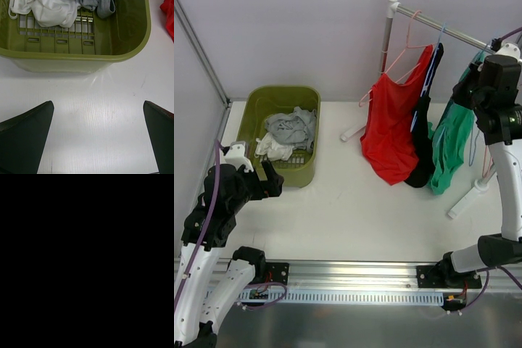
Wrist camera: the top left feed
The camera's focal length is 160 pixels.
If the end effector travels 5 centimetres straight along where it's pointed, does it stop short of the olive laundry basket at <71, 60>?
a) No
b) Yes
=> b) Yes
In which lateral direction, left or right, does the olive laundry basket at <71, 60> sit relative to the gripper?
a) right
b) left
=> b) left
